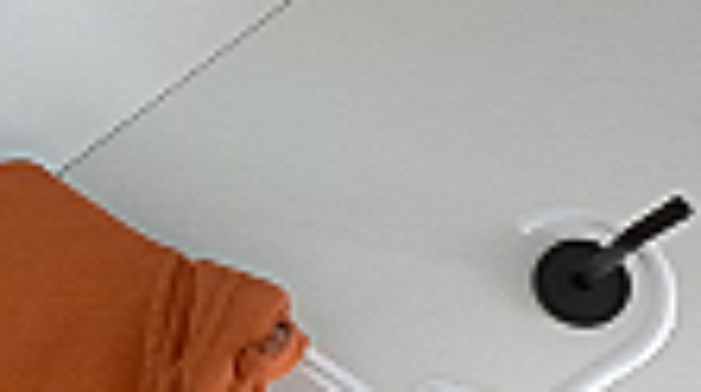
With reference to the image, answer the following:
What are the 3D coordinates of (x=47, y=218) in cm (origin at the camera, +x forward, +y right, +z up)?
(26.7, -14.9, -1.1)

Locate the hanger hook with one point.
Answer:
[615, 369]

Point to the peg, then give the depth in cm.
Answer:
(590,281), 28.0 cm

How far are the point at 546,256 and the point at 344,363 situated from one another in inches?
4.58

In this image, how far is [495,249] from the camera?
305 millimetres

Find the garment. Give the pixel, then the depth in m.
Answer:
(15,306), 0.246 m

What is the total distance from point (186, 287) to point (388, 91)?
16.6 cm

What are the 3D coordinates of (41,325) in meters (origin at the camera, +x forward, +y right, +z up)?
(0.242, -0.138, -0.058)

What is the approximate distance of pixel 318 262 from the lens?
0.316 metres

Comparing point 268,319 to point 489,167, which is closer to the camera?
point 268,319

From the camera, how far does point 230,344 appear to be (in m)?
0.224

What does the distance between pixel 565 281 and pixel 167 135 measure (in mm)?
246

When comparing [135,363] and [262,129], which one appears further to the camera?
[262,129]

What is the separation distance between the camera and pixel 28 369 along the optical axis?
9.23 inches

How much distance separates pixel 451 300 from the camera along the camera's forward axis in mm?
301

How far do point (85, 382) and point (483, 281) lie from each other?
19.7cm

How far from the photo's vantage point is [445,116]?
325mm

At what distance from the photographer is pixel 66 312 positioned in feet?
0.803

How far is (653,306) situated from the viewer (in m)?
0.283
